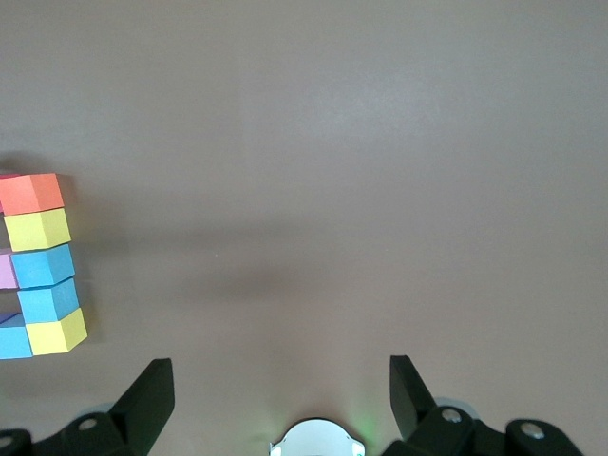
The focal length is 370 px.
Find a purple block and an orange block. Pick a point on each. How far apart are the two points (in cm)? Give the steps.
Purple block: pixel (7, 273), depth ≈ 61.4 cm
Orange block: pixel (28, 194), depth ≈ 59.0 cm
Gap across the image ≈ 14.2 cm
Depth gap = 61.4 - 59.0 = 2.4 cm
Total distance = √(gap across the image² + depth gap²) = √(14.2² + 2.4²) = 14.4 cm
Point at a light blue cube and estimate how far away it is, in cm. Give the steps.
Pixel: (41, 268)
Edge pixels: (40, 251), (46, 285)
Apparent size = √((46 - 40)² + (285 - 251)²) = 35 px
Real size ≈ 5.9 cm
Depth = focal length · real size / apparent size = 370 · 5.9 / 35 = 62.4 cm
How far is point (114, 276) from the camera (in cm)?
68.1
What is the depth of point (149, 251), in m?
0.669
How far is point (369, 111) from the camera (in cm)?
61.2
